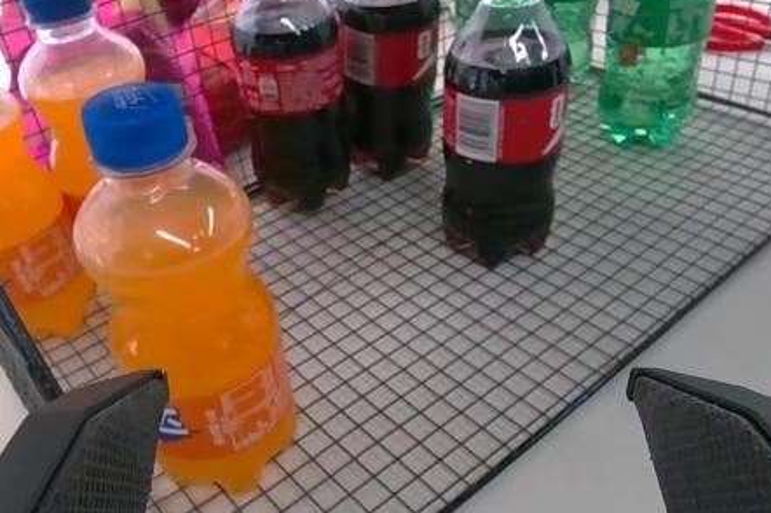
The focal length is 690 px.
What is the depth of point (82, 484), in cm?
7.4
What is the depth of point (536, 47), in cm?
30.6
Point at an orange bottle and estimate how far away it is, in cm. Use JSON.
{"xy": [166, 225], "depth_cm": 20.4}
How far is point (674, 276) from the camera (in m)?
0.36
